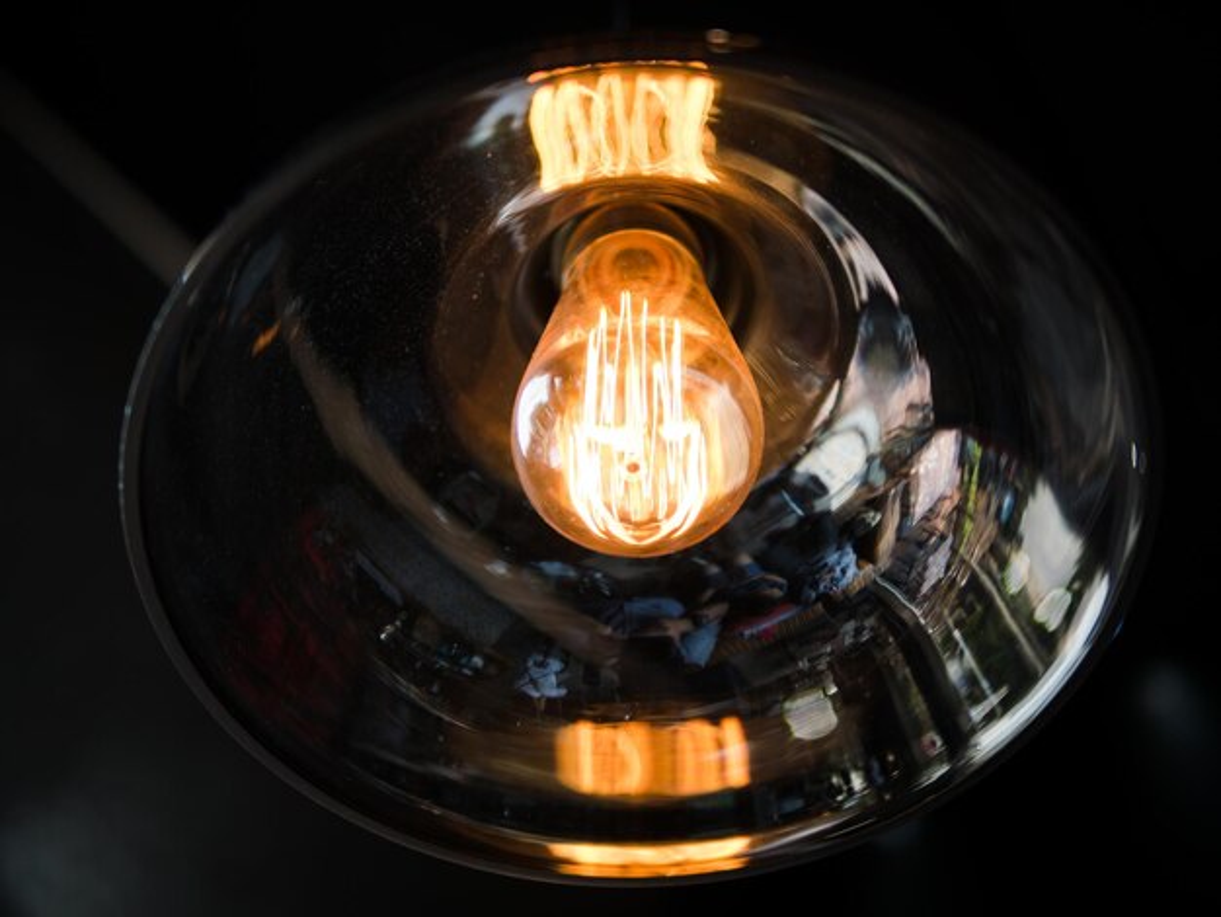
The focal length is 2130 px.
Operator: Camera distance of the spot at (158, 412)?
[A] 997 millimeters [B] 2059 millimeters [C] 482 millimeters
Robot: C
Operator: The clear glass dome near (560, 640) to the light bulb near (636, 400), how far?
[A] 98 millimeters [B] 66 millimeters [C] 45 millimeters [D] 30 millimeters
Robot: B
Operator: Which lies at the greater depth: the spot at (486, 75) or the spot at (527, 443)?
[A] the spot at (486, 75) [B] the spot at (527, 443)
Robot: B
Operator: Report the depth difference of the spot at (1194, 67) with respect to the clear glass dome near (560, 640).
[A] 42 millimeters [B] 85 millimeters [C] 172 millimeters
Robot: C
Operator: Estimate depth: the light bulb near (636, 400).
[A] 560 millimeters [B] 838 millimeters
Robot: A
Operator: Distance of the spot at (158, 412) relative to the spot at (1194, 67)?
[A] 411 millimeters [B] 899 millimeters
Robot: A
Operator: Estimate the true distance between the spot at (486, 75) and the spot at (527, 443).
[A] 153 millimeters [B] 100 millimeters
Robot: A
